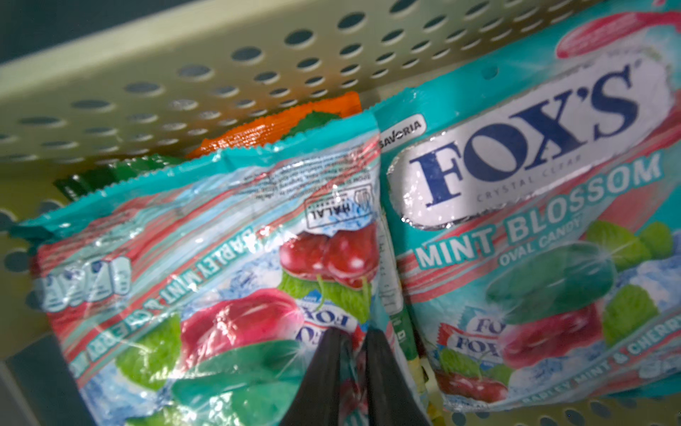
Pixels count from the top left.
| sensor-to-teal bag at <221, 277> distance | 97 mm |
| the spot at pixel <286, 65> range from camera | 87 mm |
| the spot at pixel <479, 215> behind the spot at pixel <167, 50> (depth) | 44 mm |
| the spot at pixel <243, 302> z-depth | 97 mm |
| the spot at pixel <540, 109> depth value | 92 mm |
| depth reading for the spot at pixel <232, 347> | 93 mm |
